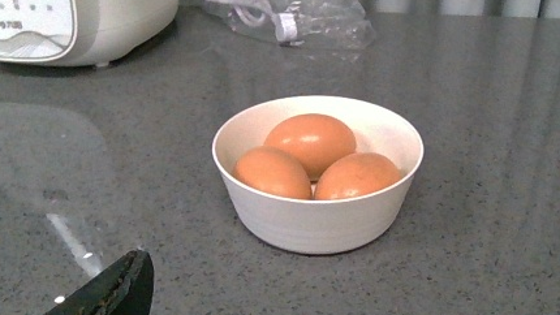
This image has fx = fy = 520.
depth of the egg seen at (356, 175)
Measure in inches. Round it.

I'd estimate 11 in.

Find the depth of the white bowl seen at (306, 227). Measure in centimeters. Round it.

Looks like 26 cm.

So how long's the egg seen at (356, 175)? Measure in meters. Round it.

Approximately 0.04 m.

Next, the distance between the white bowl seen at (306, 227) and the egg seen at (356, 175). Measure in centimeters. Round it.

The distance is about 4 cm.

